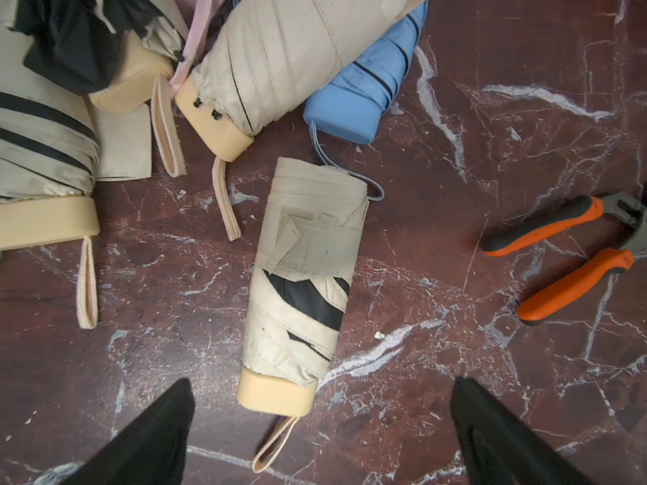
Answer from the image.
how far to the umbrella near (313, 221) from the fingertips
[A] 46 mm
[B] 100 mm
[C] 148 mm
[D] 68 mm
[B] 100 mm
